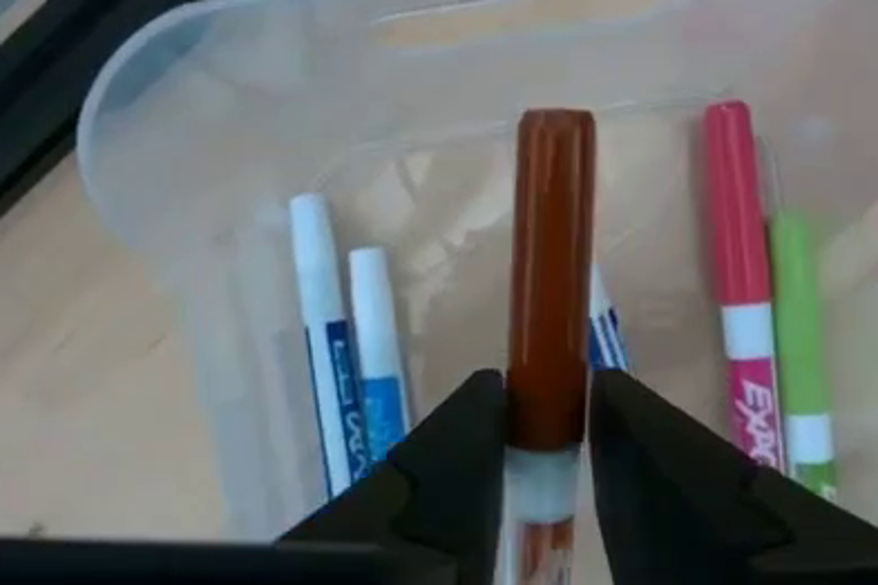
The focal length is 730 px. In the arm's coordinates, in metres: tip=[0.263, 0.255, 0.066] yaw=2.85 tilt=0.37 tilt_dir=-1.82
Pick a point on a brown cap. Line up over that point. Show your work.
Brown cap: at (548, 396)
Where the gripper would land: (531, 406)
Gap right in the image ≈ 0.002 m
Gap up in the image ≈ 0.003 m
Image right, in the arm's axes = (cos(yaw), sin(yaw)) = (cos(2.85), sin(2.85)) = (-0.958, 0.287)
Image up, in the arm's axes = (-sin(yaw), cos(yaw)) = (-0.287, -0.958)
Move = gap right × image right + gap up × image up = 0.002 × (-0.958, 0.287) + 0.003 × (-0.287, -0.958) = (-0.003, -0.002) m
Goal = tip + move = (0.263, 0.255) + (-0.003, -0.002) = (0.260, 0.253) m
Length of the move = √((-0.003)² + (-0.002)²) = 0.004 m
Lined up already (within 0.02 m)? 0.004 < 0.02, so yes
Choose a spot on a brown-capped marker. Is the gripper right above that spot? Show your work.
Brown-capped marker: at (552, 231)
Where the gripper would land: (531, 406)
Gap right in the image ≈ 0.003 m
Gap up in the image ≈ 0.025 m
Image right, in the arm's axes = (cos(yaw), sin(yaw)) = (cos(2.85), sin(2.85)) = (-0.958, 0.287)
Image up, in the arm's axes = (-sin(yaw), cos(yaw)) = (-0.287, -0.958)
Move = gap right × image right + gap up × image up = 0.003 × (-0.958, 0.287) + 0.025 × (-0.287, -0.958) = (-0.010, -0.023) m
Goal = tip + move = (0.263, 0.255) + (-0.010, -0.023) = (0.253, 0.232) m
Length of the move = √((-0.010)² + (-0.023)²) = 0.025 m
Lined up (within 0.02 m)? 0.025 ≥ 0.02, so no
